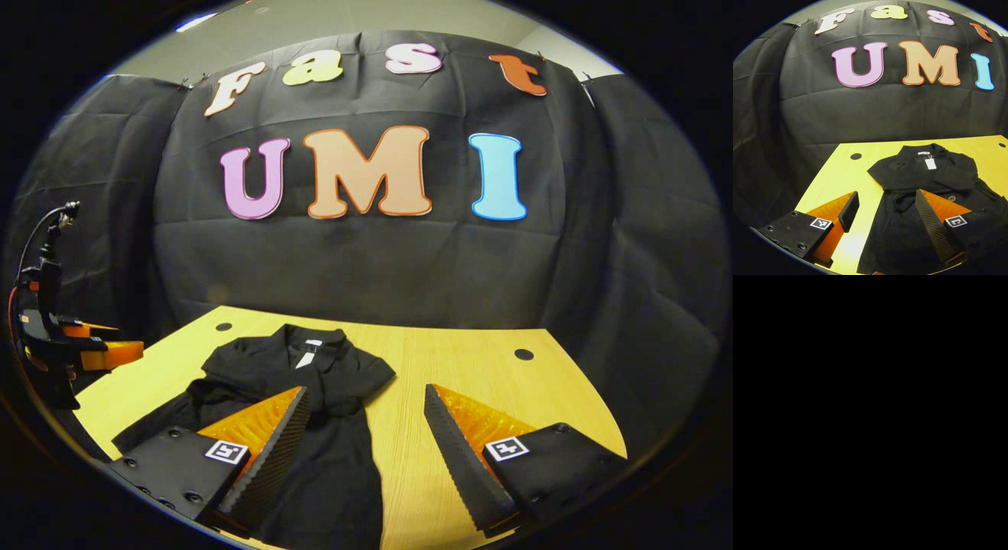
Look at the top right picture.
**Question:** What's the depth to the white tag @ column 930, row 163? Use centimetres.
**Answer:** 39.1 centimetres.

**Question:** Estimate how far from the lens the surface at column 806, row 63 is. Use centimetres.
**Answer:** 55.0 centimetres.

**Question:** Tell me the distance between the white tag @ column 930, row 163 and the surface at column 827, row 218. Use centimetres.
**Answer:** 40.9 centimetres.

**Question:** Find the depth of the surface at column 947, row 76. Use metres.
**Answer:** 0.458 metres.

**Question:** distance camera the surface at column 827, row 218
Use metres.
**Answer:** 0.072 metres.

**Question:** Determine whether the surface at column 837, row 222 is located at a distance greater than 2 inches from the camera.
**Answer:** Yes.

